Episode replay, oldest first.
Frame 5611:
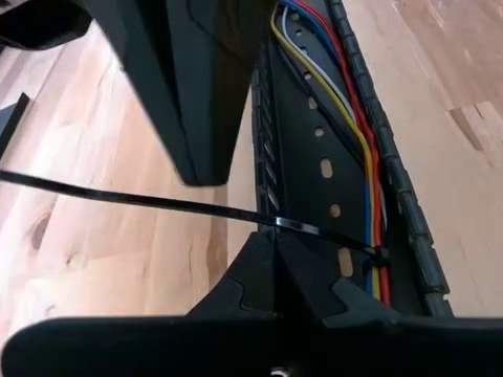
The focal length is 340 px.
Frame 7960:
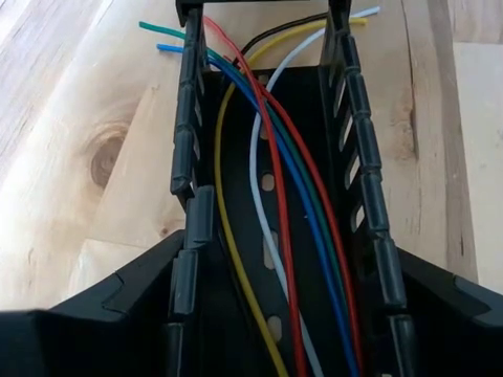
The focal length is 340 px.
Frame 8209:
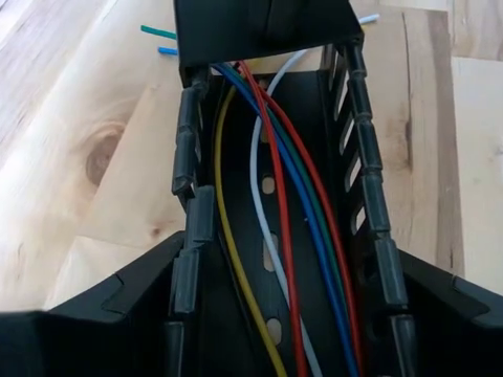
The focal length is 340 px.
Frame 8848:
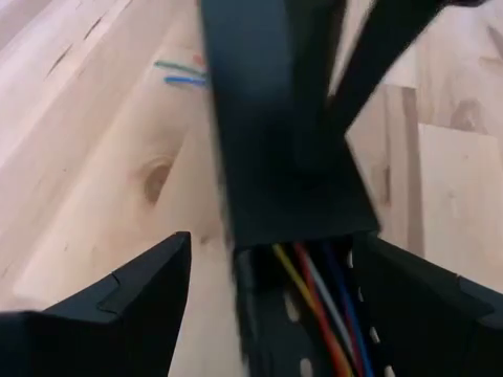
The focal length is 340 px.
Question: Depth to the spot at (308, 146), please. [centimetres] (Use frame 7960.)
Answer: 11.9 cm

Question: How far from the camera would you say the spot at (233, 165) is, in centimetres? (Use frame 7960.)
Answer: 11.8 cm

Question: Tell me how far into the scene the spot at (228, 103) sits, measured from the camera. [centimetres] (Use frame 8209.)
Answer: 12.7 cm

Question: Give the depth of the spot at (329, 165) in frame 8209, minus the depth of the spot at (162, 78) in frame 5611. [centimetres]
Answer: 2.4 cm

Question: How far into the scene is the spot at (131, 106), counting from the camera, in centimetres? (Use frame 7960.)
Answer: 14.5 cm

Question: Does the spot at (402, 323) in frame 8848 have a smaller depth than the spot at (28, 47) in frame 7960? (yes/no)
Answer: yes

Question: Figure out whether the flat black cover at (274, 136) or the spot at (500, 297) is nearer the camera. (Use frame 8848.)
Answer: the spot at (500, 297)

